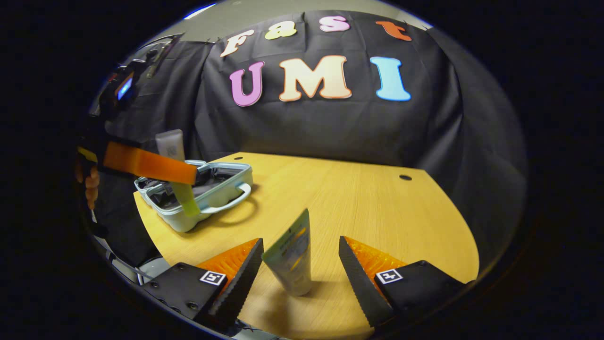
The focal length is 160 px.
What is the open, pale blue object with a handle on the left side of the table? It is a small carrying case.
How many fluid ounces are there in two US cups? 16 fluid ounces
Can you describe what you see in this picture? I see a wooden table with an open light blue case and a tube between my gripper fingers, another gripper holding a tube on the left, and colourful letters reading "Fast UMI" on a dark cloth behind.
depth from camera for the point located at (358, 208)
Don't use digits. Thirty-seven centimetres
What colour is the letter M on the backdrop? Cream with an orange edge
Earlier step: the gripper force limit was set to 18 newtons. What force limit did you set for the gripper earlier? I set the gripper force limit to 18 newtons.
distance camera the spot at pixel (291, 127)
Don't use digits. Seventy-six centimetres
